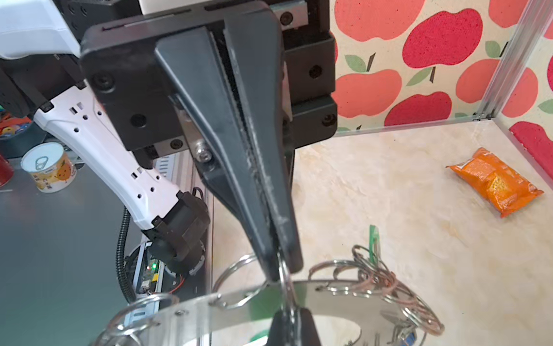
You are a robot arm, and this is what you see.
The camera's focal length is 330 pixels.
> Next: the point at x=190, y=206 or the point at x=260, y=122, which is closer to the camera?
the point at x=260, y=122
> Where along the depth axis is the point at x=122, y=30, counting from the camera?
Depth: 12.0 cm.
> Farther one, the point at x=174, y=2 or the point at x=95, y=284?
Farther: the point at x=95, y=284
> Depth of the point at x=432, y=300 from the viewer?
That's 53.9 cm.
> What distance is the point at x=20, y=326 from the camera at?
Somewhere near 54.1 cm.
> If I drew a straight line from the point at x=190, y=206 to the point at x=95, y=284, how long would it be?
It comes to 22.6 cm.
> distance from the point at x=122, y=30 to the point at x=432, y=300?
57.4 cm or so.
